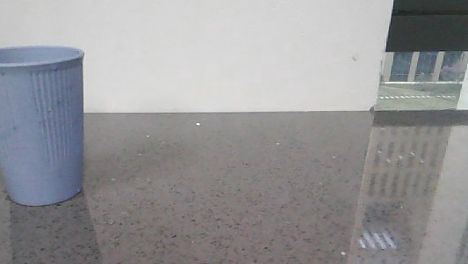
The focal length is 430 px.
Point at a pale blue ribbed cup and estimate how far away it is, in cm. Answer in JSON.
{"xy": [29, 125], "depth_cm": 29.4}
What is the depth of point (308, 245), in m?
0.280
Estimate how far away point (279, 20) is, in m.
0.537
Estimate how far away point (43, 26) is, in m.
0.530
